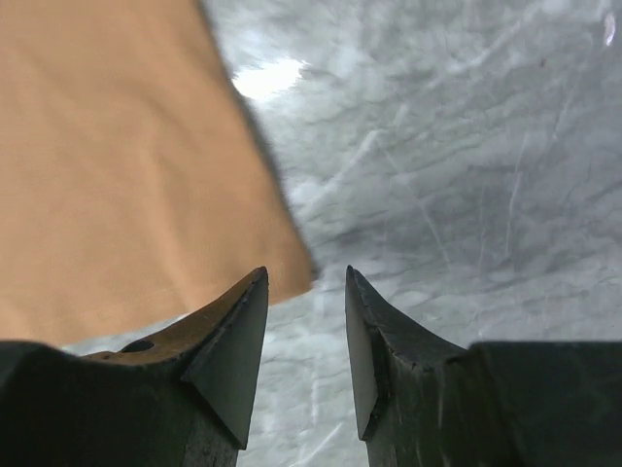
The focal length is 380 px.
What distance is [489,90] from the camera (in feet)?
0.456

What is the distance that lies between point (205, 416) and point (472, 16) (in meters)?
0.146

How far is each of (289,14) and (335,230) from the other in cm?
8.7

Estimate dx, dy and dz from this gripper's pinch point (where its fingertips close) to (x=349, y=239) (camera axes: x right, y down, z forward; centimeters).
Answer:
(1.9, -1.5, 2.0)

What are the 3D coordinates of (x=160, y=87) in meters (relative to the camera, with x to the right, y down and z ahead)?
(-0.067, -0.061, 0.161)

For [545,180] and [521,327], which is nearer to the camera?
[545,180]

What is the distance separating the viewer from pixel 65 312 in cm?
21.7

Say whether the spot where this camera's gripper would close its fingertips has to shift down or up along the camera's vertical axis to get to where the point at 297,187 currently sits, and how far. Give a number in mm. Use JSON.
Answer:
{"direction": "up", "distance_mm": 38}

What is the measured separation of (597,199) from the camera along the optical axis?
145 millimetres

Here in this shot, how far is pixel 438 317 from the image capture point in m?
0.174

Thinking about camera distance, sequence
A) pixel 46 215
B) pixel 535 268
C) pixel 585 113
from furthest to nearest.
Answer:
pixel 46 215 > pixel 535 268 > pixel 585 113

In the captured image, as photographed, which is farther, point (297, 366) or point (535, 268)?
point (297, 366)

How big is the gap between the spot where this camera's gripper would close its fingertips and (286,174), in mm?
46

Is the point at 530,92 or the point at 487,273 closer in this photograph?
the point at 530,92

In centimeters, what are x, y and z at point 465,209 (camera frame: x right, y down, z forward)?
(6.0, -0.9, 15.5)

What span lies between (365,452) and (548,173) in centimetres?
12.1

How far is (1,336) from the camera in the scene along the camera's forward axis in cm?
23.4

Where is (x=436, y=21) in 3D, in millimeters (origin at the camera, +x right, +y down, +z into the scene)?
(42, -75, 135)

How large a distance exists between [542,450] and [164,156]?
0.175 metres

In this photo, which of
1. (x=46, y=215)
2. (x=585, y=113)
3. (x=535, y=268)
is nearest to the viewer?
(x=585, y=113)

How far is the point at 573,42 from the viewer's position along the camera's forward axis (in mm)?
129

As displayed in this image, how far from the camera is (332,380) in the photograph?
19.8cm

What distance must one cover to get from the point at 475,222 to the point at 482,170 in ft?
0.070

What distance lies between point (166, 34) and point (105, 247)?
10.9 cm

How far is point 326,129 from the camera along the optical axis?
15.5cm

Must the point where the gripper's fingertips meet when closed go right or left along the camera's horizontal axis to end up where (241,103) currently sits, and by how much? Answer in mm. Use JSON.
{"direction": "left", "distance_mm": 27}

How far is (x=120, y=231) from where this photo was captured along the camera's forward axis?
7.50 inches
